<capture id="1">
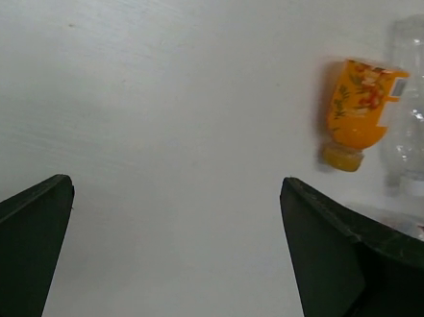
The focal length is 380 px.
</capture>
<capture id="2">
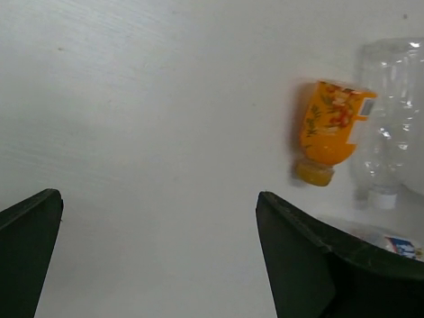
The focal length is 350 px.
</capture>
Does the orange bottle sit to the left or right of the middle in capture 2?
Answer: right
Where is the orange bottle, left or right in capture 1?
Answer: right
